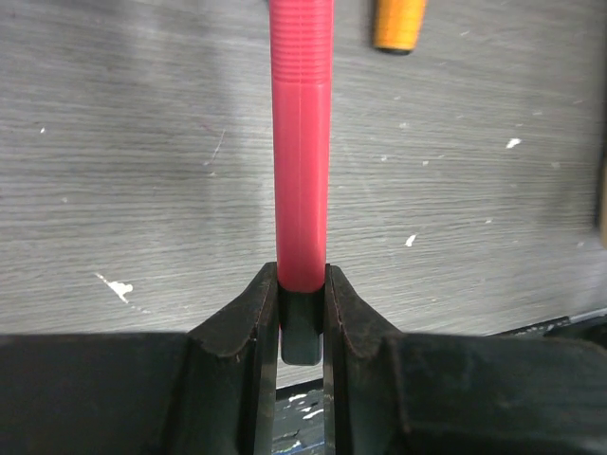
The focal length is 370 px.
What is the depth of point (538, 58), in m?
0.25
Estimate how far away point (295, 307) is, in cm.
11.9
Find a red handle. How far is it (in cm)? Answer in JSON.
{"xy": [300, 23], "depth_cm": 8.2}
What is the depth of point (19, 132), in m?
0.15
